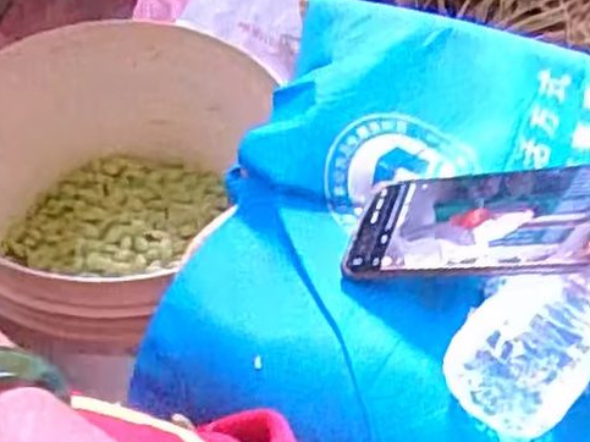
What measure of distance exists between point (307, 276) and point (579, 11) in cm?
74.0

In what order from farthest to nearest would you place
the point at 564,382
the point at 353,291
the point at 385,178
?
the point at 385,178
the point at 353,291
the point at 564,382

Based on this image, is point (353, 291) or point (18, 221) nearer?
point (353, 291)

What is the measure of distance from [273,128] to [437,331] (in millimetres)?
162

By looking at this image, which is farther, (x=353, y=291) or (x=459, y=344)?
(x=353, y=291)

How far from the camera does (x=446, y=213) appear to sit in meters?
0.466

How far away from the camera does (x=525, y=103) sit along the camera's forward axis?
531mm

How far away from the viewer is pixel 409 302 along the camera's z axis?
0.446 metres

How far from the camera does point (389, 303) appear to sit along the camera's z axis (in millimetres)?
451

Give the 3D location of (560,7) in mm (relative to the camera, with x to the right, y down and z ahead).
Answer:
(327, -262, 1064)

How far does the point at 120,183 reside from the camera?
780 millimetres

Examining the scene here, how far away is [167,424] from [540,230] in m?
0.209

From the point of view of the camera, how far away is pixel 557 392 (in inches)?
15.77

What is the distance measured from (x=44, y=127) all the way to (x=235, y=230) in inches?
12.64

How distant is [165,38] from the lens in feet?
2.332

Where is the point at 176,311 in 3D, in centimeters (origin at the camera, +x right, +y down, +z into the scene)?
(-6.3, 4.9, 46.7)

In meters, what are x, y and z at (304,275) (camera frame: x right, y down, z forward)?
(0.006, 0.030, 0.475)

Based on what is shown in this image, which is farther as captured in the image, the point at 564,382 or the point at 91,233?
the point at 91,233

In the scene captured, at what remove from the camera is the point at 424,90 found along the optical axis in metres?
0.536

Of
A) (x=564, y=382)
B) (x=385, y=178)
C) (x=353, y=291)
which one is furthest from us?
(x=385, y=178)

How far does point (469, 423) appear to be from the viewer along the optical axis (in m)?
0.424

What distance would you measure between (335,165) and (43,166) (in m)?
0.365

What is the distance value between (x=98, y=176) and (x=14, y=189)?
72 mm
